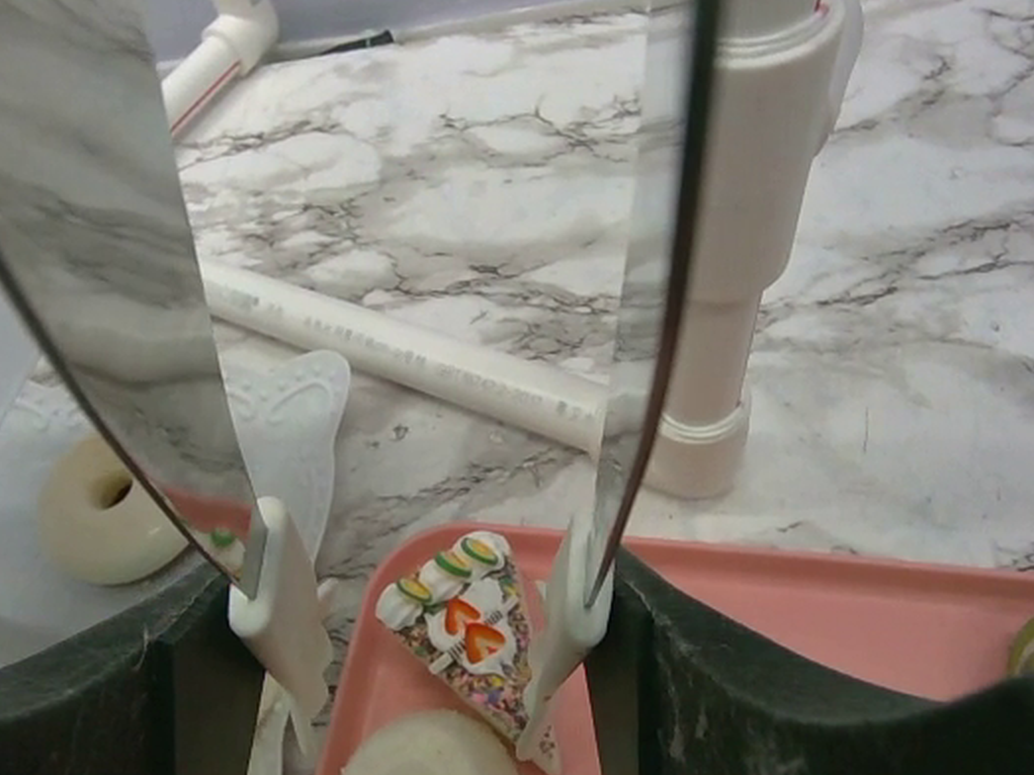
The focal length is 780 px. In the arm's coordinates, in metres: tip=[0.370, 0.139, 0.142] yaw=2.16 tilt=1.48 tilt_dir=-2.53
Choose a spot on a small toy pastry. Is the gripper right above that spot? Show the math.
Small toy pastry: pixel (459, 613)
Spot straight below the gripper: (515, 692)
Gap right in the picture ≈ -0.016 m
Gap up in the picture ≈ 0.024 m
Picture right, in the arm's axes = (cos(yaw), sin(yaw)) = (cos(2.16), sin(2.16)) = (-0.556, 0.831)
Picture up, in the arm's axes = (-sin(yaw), cos(yaw)) = (-0.831, -0.556)
Move = gap right × picture right + gap up × picture up = -0.016 × (-0.556, 0.831) + 0.024 × (-0.831, -0.556) = (-0.011, -0.027) m
Target = tip + move = (0.370, 0.139) + (-0.011, -0.027) = (0.359, 0.112) m
Distance to move = √((-0.011)² + (-0.027)²) = 0.029 m
Lined up (within 0.02 m)? 0.029 ≥ 0.02, so no
